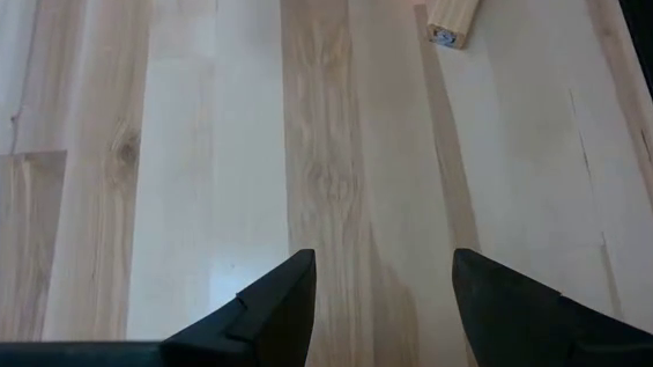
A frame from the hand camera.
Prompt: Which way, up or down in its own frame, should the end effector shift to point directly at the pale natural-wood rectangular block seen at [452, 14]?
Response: Up

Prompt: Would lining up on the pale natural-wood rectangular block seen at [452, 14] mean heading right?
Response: Yes

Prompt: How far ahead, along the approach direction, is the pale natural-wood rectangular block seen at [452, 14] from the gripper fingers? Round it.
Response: 0.17 meters

